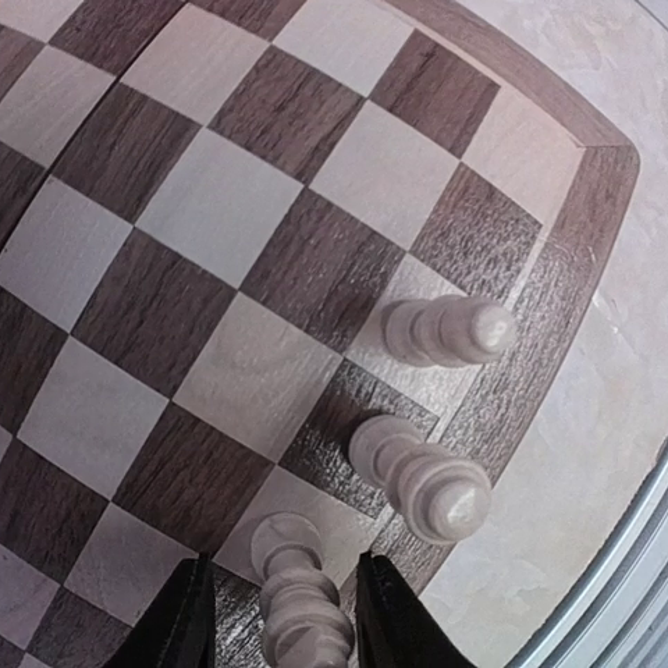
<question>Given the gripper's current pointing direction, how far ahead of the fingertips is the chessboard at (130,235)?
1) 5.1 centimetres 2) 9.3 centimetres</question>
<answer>1) 5.1 centimetres</answer>
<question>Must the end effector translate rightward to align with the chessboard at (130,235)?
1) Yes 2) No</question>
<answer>2) No</answer>
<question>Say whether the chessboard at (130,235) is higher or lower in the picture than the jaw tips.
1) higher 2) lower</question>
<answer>1) higher</answer>
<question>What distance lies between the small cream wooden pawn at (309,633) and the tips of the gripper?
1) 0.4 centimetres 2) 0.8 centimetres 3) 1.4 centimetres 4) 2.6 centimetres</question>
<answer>4) 2.6 centimetres</answer>
